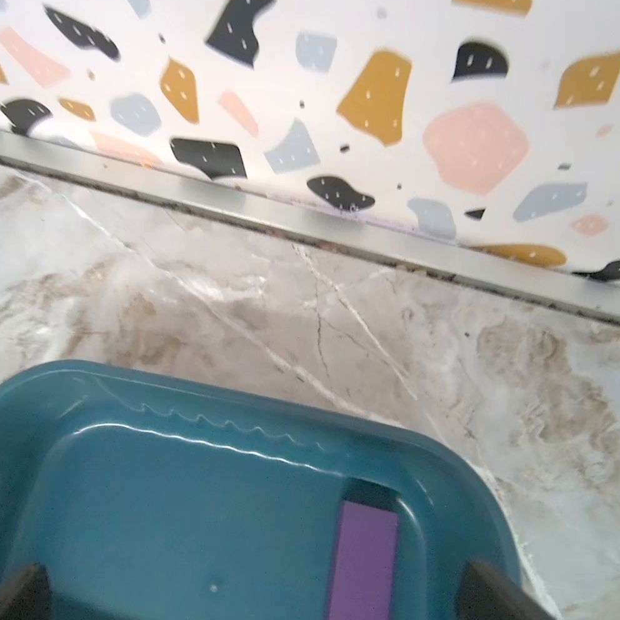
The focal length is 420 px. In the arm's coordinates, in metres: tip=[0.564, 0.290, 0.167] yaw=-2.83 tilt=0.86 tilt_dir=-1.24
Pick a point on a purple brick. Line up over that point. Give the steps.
Purple brick: at (367, 532)
Going straight down, the gripper lands at: (265, 553)
Gap right in the picture: about 0.053 m
Gap up in the picture: about 0.010 m
Picture right, in the arm's axes = (cos(yaw), sin(yaw)) = (cos(-2.83), sin(-2.83)) = (-0.952, -0.307)
Picture up, in the arm's axes = (-sin(yaw), cos(yaw)) = (0.307, -0.952)
Move = gap right * picture right + gap up * picture up = 0.053 * (-0.952, -0.307) + 0.010 * (0.307, -0.952) = (-0.047, -0.026) m
New position = tip + move = (0.564, 0.290) + (-0.047, -0.026) = (0.517, 0.264) m
Distance to move = sqrt((-0.047)^2 + (-0.026)^2) = 0.054 m
Lined up before the move (within 0.02 m)? 0.054 >= 0.02, so no
